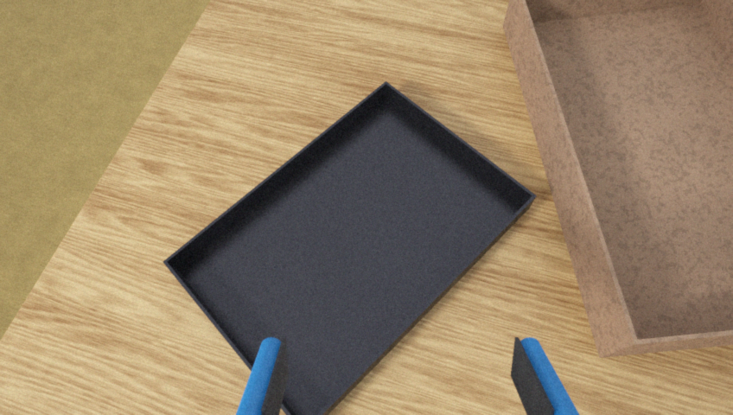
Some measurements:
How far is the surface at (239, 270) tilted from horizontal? 0 degrees
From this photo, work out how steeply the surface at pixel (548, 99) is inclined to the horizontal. 90 degrees
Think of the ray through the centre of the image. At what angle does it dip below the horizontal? 64 degrees
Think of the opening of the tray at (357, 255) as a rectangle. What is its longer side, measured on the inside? 0.202 metres
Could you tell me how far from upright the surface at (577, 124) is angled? 90 degrees
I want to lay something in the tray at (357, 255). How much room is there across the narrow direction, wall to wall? 0.137 metres
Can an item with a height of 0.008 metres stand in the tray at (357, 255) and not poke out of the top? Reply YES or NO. YES
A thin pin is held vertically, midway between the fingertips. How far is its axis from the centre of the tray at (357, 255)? 0.102 metres
